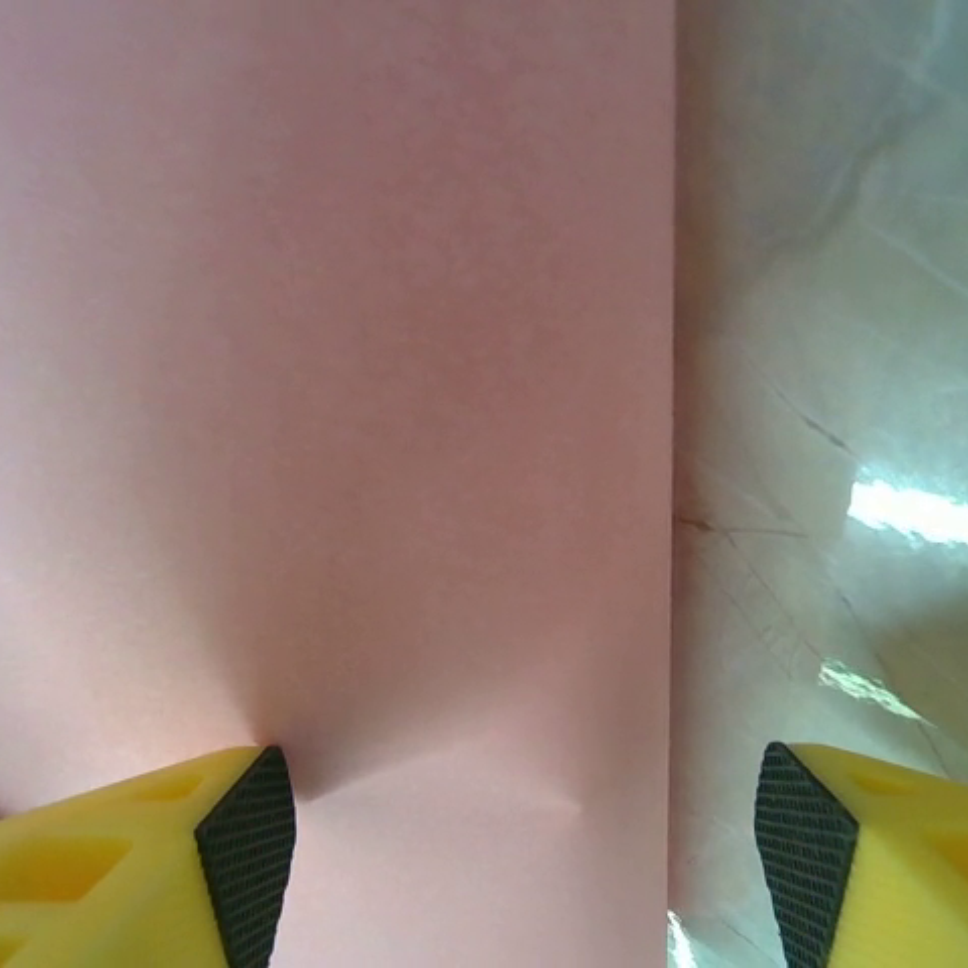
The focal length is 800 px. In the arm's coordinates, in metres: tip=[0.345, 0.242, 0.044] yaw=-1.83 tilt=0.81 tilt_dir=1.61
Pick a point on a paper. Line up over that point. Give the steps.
Paper: pixel (279, 364)
Where the gripper would land: (640, 677)
Error right in the picture ≈ -0.038 m
Error up in the picture ≈ 0.042 m
Picture right, in the arm's axes = (cos(yaw), sin(yaw)) = (cos(-1.83), sin(-1.83)) = (-0.256, -0.967)
Picture up, in the arm's axes = (-sin(yaw), cos(yaw)) = (0.967, -0.256)
Move = error right · picture right + error up · picture up = -0.038 · (-0.256, -0.967) + 0.042 · (0.967, -0.256) = (0.050, 0.026) m
Goal = tip + move = (0.345, 0.242) + (0.050, 0.026) = (0.395, 0.268) m
Distance to move = √(0.050² + 0.026²) = 0.056 m
Lined up to begin with (within 0.02 m)? 0.056 ≥ 0.02, so no
